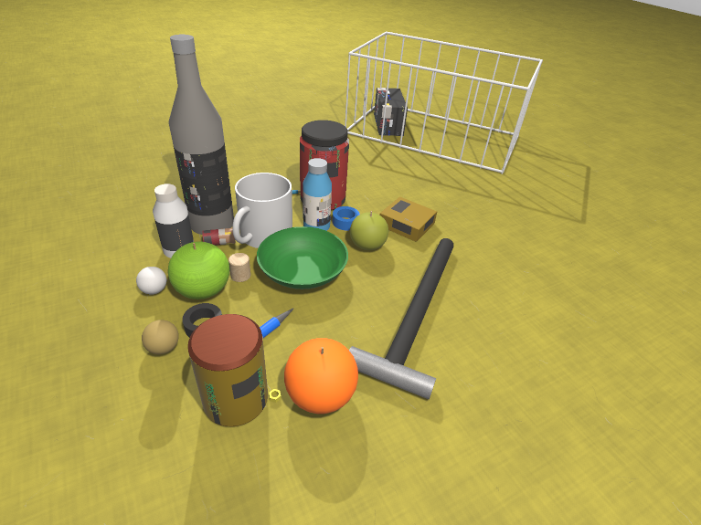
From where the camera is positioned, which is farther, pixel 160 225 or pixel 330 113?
pixel 330 113

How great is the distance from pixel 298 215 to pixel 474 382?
42.8cm

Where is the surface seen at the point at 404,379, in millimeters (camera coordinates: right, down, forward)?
(64, 139, 537)

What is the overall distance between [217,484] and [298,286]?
270 millimetres

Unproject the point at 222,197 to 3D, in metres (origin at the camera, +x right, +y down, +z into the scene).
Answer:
(-0.208, -0.106, 0.731)

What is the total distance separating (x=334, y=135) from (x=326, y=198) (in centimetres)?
10.9

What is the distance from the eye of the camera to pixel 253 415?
502 mm

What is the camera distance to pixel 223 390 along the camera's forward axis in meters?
0.453

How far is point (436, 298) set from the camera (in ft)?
2.231

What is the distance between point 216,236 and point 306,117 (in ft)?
1.837

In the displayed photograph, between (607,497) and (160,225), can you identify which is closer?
(607,497)

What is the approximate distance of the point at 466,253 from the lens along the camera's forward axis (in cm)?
76.8

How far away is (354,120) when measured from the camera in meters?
1.135

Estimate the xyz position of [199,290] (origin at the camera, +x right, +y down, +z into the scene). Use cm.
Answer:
(-20.4, 3.8, 60.8)

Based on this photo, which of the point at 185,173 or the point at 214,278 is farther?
the point at 185,173

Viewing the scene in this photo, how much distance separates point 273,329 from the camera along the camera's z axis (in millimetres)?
604

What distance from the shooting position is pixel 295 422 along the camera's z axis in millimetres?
511

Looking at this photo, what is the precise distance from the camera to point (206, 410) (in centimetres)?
49.6

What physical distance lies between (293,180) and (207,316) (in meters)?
0.392

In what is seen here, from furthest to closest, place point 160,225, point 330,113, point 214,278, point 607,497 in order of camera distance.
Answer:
point 330,113, point 160,225, point 214,278, point 607,497

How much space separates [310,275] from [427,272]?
180 millimetres

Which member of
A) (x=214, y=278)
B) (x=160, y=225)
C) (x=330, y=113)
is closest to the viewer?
(x=214, y=278)

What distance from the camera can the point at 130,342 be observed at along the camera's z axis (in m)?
0.581
